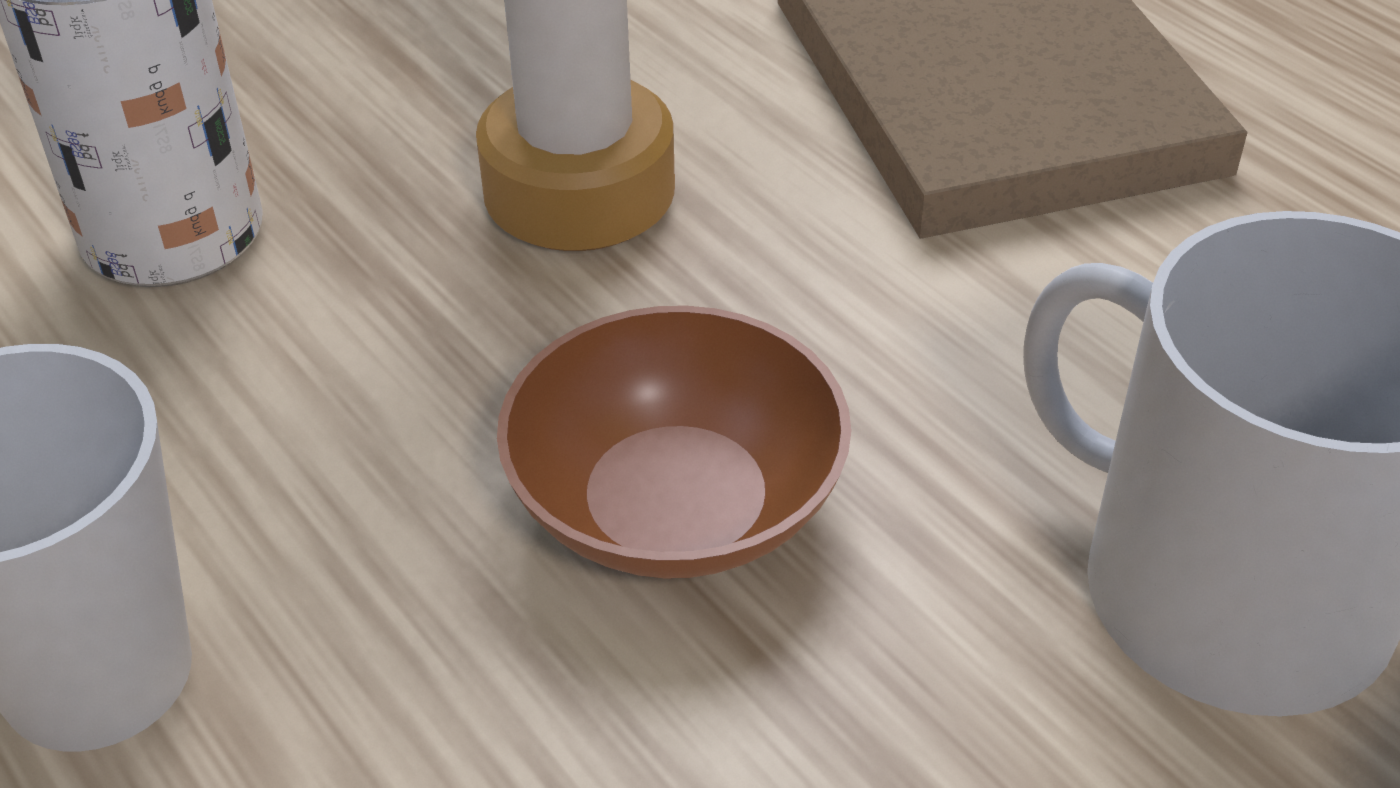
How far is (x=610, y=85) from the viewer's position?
1.925 feet

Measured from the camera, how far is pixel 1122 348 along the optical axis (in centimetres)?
57.8

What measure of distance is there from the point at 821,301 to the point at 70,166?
0.256 meters

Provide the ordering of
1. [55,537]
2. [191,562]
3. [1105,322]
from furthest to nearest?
[1105,322] → [191,562] → [55,537]

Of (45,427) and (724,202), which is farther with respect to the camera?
(724,202)

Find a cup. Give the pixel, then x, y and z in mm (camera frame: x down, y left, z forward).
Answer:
(96, 574), at (44, 147, 416)

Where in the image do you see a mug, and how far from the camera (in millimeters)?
[1228,495], 423 millimeters

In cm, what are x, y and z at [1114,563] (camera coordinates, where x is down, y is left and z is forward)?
(4.7, -11.6, 47.9)

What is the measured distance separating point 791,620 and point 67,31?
0.285 meters

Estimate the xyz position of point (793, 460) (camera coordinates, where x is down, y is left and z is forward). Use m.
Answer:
(0.021, -0.029, 0.528)

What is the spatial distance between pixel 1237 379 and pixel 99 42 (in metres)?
0.360

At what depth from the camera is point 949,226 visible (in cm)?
61.8

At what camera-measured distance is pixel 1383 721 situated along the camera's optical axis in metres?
0.471

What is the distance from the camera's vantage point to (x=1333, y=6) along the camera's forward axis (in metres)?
0.726

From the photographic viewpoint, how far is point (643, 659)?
488 millimetres

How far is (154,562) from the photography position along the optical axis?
1.436ft

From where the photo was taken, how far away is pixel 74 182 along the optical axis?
0.572 meters

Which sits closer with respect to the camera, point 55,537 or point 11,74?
point 55,537

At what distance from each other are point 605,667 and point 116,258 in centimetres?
23.9
